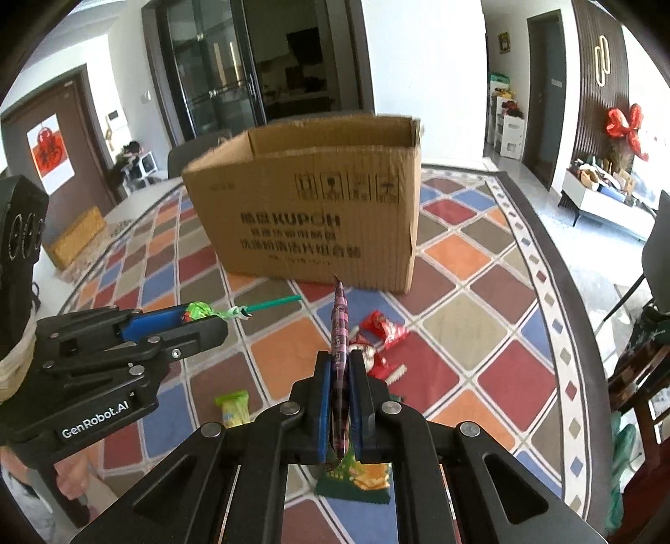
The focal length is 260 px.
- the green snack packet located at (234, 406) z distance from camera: 18.0 cm
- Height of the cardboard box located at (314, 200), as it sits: 14.9 cm
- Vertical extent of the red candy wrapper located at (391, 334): 1.7 cm
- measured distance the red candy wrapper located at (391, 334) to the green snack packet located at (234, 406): 14.5 cm
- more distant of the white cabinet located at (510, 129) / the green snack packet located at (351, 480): The white cabinet
